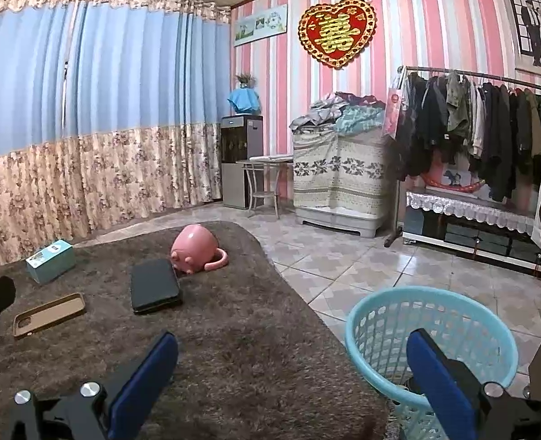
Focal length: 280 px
Measure the straight-line distance from the spot at pixel (314,319) to the spot at pixel (450,224).
Options: 181.5 centimetres | 43.0 centimetres | 88.4 centimetres
181.5 centimetres
From where this photo was taken, how far away is the spot at pixel (364,113)?
Options: 415.2 centimetres | 192.1 centimetres | 897.8 centimetres
192.1 centimetres
dist the spot at pixel (162,422) to the spot at pixel (291,431)?
Options: 11.8 centimetres | 23.5 centimetres
11.8 centimetres
How much farther than the spot at pixel (291,431) is the spot at pixel (252,385) from the camera?
Options: 3.2 centimetres | 5.1 centimetres
5.1 centimetres
The spot at pixel (314,319) is less than 20 centimetres from camera, true?
Options: No | Yes
No
